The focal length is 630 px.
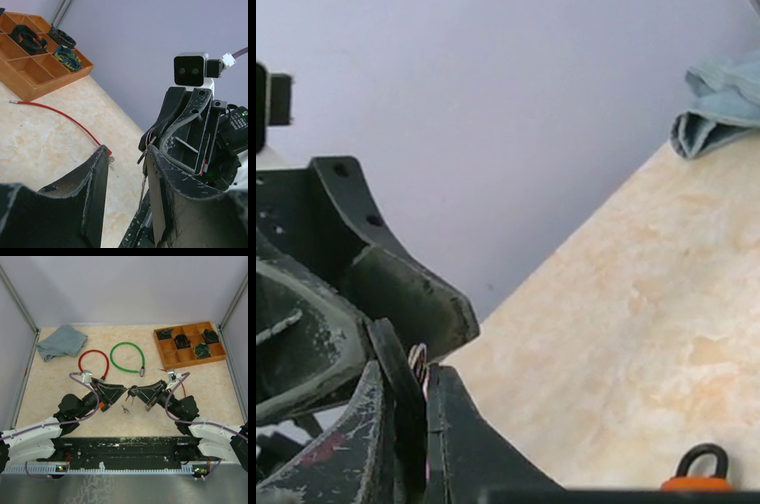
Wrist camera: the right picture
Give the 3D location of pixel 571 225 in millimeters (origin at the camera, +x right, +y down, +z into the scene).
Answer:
(81, -34, 848)

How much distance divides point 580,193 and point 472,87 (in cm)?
19.8

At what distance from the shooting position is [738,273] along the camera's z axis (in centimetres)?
51.6

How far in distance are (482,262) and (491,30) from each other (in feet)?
0.929

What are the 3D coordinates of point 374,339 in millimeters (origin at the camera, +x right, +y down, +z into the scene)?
(-35, 23, 162)

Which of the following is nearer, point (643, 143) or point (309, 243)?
point (309, 243)

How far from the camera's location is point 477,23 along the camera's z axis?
0.760 m

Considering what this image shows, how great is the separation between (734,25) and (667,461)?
2.139ft

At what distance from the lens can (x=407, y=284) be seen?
7.93 inches

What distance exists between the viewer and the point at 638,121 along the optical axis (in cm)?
85.1

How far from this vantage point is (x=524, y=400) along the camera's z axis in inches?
22.72

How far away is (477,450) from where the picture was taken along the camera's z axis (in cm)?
9.0

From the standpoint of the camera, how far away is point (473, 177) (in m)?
0.794

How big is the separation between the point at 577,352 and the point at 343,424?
1.614ft

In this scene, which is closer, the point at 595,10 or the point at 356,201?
the point at 356,201

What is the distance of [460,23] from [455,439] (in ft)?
2.375

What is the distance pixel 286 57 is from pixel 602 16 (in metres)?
0.386

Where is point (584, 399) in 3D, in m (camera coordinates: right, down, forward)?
(0.062, 0.121, 0.521)

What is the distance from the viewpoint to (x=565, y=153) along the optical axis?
32.54 inches

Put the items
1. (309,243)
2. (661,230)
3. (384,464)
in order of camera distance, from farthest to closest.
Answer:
(661,230) > (309,243) > (384,464)

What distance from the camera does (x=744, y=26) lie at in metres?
0.871

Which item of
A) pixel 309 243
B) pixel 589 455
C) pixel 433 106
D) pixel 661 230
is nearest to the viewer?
pixel 309 243
